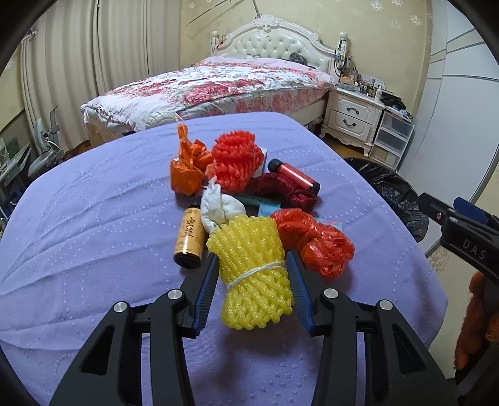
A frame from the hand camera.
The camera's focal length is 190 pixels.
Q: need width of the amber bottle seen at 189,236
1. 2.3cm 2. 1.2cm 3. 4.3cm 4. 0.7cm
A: 1.
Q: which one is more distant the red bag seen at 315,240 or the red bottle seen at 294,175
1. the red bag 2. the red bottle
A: 2.
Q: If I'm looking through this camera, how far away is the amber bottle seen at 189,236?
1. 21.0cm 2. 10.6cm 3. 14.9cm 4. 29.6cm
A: 3.
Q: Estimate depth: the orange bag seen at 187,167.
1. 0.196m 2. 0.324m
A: 1.
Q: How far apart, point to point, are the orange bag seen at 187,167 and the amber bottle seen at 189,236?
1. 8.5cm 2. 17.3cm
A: 1.
